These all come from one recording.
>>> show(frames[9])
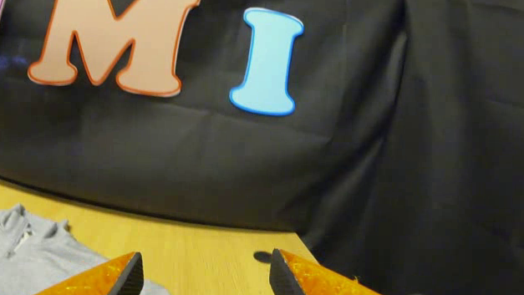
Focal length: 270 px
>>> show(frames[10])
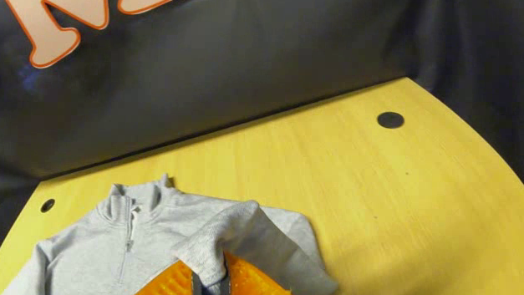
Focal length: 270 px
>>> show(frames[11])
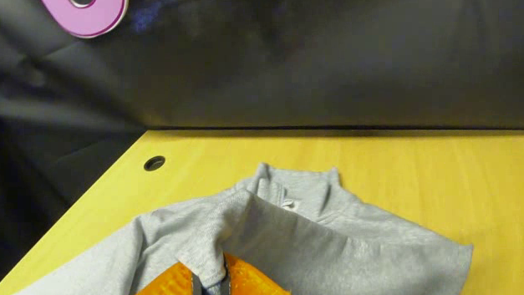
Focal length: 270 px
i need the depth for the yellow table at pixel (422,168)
about 40.9 cm
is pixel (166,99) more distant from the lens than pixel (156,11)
yes
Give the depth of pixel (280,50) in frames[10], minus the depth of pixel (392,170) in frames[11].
8.0 cm
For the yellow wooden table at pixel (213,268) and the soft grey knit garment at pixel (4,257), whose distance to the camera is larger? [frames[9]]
the yellow wooden table
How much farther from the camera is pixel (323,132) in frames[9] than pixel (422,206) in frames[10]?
41.6 cm
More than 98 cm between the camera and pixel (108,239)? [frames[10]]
no
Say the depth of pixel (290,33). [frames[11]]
about 40.7 cm
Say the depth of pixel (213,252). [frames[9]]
about 56.5 cm
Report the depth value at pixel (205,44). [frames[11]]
about 44.2 cm
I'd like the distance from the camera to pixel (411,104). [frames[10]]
about 53.1 cm
